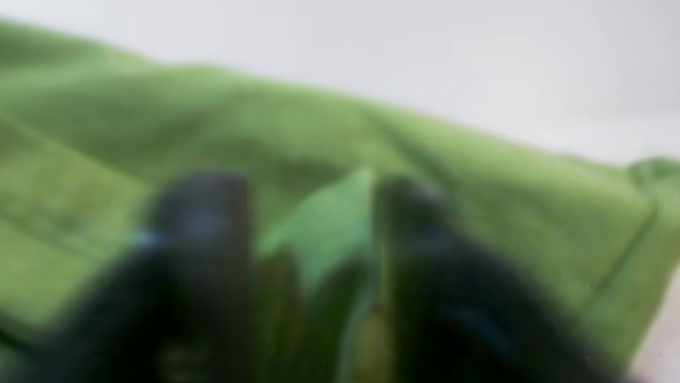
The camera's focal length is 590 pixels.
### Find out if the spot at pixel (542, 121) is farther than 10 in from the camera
No.

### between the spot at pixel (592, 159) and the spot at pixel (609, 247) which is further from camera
The spot at pixel (592, 159).

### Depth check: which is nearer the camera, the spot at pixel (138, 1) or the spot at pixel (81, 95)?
The spot at pixel (81, 95).

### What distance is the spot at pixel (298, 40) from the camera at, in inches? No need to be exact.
6 in.

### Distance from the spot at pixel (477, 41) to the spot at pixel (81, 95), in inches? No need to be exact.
4 in.

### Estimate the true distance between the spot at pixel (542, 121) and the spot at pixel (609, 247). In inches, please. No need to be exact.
2 in.

